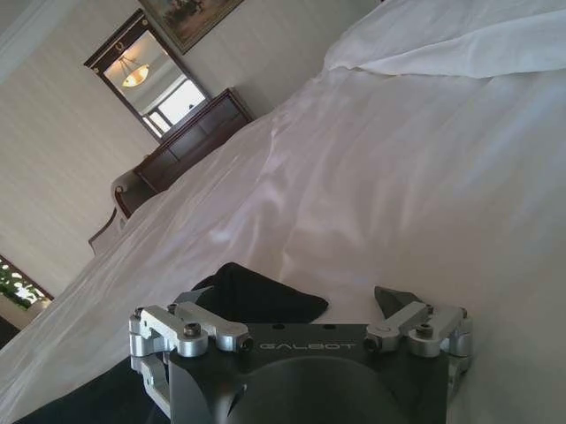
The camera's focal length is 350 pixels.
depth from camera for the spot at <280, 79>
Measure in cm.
It's roughly 336.0 cm from the lens.
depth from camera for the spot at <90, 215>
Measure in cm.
It's roughly 376.5 cm from the lens.
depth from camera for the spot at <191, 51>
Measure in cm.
It's roughly 323.9 cm from the lens.
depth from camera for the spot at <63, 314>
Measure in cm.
It's roughly 77.1 cm from the lens.
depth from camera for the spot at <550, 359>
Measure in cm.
It's roughly 12.1 cm from the lens.
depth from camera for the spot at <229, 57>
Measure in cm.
It's roughly 327.2 cm from the lens.
